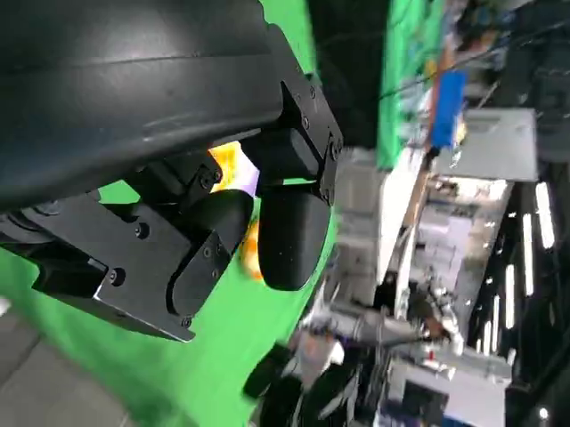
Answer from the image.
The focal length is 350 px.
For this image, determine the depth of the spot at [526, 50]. 2.00 metres
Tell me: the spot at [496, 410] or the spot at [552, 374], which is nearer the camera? the spot at [496, 410]
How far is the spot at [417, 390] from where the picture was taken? 2.57 metres
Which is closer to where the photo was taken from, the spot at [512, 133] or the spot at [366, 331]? the spot at [512, 133]
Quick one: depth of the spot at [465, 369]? 2.35 metres
